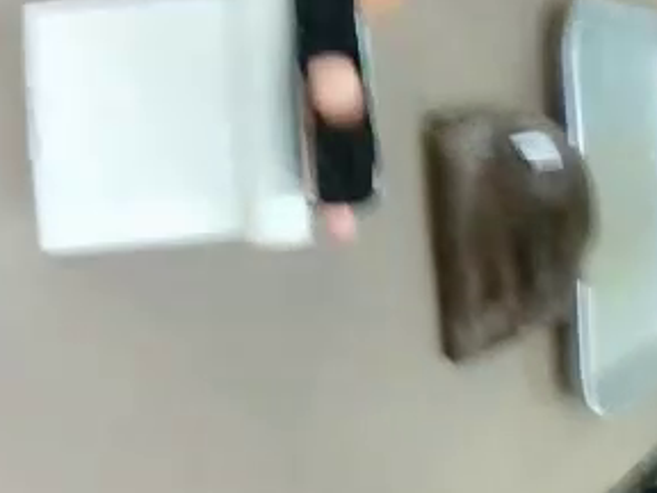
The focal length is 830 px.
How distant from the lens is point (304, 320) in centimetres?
45.1

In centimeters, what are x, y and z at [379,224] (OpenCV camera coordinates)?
(3.1, -1.3, 49.6)

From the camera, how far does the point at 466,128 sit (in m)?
0.53

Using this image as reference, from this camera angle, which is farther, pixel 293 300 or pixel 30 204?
pixel 293 300

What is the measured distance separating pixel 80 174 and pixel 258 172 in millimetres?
76

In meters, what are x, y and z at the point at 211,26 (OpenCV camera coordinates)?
(-0.047, -0.087, 0.321)

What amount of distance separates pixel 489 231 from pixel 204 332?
0.780ft

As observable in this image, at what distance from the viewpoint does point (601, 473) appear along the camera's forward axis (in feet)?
2.44

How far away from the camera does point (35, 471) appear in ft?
1.09

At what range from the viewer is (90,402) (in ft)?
1.16

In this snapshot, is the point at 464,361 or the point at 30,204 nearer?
the point at 30,204

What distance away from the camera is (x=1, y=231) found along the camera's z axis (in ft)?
1.05

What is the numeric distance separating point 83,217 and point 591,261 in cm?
49.8

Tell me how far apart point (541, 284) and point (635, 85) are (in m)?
0.29

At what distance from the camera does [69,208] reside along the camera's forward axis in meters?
0.33

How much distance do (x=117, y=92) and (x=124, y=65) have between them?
0.01 meters

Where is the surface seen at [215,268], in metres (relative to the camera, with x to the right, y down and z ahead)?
(-0.056, 0.010, 0.405)

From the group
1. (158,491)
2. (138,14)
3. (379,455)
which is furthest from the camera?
(379,455)

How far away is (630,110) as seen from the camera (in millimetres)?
764

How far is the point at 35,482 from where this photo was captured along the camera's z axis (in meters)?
0.33

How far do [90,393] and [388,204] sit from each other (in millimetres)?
223

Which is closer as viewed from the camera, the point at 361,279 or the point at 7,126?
the point at 7,126

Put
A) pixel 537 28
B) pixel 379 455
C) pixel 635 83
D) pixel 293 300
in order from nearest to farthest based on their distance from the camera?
pixel 293 300
pixel 379 455
pixel 537 28
pixel 635 83
